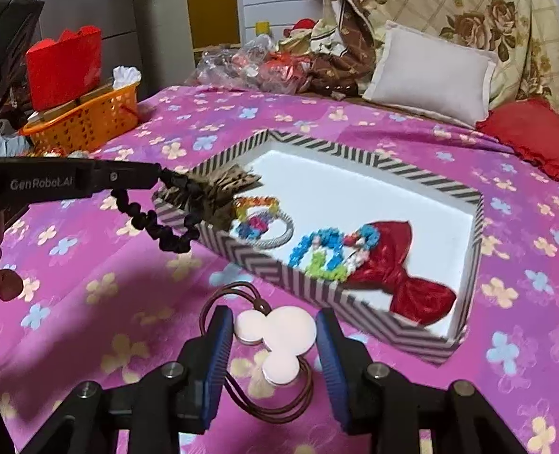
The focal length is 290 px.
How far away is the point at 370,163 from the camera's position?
1.205ft

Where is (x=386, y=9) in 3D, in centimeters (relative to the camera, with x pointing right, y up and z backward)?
(38.8, 78.7, -77.6)

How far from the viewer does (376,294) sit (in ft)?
0.749

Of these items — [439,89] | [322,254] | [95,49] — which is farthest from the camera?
[439,89]

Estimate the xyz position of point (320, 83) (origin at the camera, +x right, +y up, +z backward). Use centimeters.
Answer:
(13.9, 48.0, -88.3)

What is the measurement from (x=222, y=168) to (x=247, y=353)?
0.848 feet

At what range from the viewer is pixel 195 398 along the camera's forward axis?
65 millimetres

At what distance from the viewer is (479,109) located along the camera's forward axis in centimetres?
66.9

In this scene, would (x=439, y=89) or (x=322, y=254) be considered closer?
(x=322, y=254)

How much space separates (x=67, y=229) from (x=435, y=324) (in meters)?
0.449

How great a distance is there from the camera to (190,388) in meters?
0.068

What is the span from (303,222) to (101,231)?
25.1cm

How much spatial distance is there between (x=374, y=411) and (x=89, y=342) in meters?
0.238

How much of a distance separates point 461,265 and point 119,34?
64.50 inches

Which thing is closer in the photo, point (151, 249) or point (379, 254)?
point (379, 254)

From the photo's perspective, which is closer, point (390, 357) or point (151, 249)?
point (390, 357)

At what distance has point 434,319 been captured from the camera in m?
0.199

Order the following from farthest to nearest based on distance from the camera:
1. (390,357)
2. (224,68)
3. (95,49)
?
(224,68) > (95,49) > (390,357)

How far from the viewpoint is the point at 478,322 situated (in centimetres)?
19.8

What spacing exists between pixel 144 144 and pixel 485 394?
0.656m

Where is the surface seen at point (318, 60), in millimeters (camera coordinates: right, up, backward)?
(138, 575, -879)

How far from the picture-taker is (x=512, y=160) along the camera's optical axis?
1.505 ft

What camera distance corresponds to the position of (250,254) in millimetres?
236
